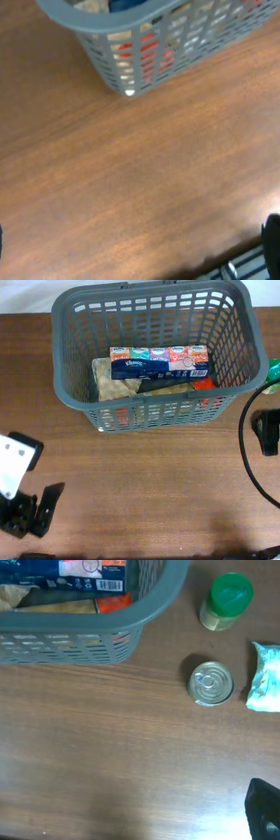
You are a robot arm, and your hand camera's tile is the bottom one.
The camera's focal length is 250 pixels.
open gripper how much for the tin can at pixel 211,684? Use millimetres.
77 mm.
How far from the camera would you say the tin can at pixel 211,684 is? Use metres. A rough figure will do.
0.44 m.
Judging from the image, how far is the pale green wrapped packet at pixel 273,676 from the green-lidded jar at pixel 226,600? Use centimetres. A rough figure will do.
15 cm.
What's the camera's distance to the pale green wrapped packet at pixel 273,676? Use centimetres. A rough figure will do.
43 cm.
